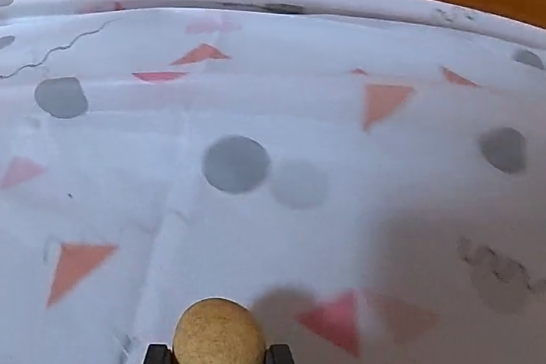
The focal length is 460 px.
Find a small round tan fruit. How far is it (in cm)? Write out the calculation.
Position in the image: (216, 339)
Edges: (172, 344), (263, 356)
Size in pixels = sqrt((263 - 172)^2 + (356 - 344)^2) = 92 px
Actual size: about 2.4 cm
Depth = focal length * actual size / size in pixels = 460 * 2.4 / 92 = 12.0 cm
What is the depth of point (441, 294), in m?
0.168
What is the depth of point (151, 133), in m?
0.219
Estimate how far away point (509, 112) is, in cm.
19.9
